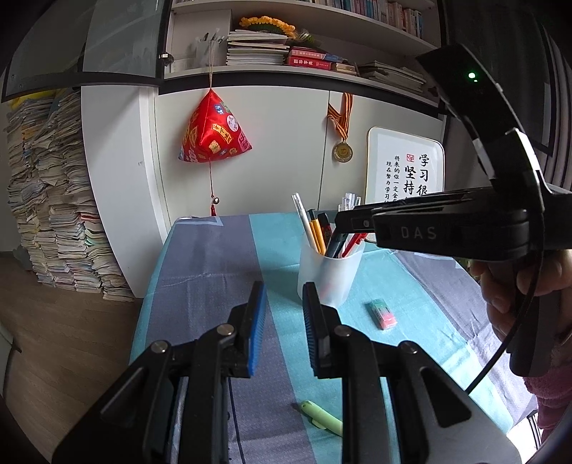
(1) How far does the red pyramid charm @ column 212, row 134 lie from the point of view of this shot? Give it in inches.
Solution: 17.0 inches
(2) How far does the green highlighter @ column 321, row 418 lie from the point of view of this shot? Give it in inches.
Solution: 5.8 inches
(3) How far does the medal @ column 343, row 150 lie from the point of view of this shot? Give it in inches.
Solution: 25.7 inches
(4) How far does the white pen cup @ column 330, row 276 lie from the point of view of this shot? Give it in inches.
Solution: 9.4 inches
(5) How far does the pink-green eraser @ column 382, row 314 lie from the point of view of this shot? Give it in inches.
Solution: 10.2 inches
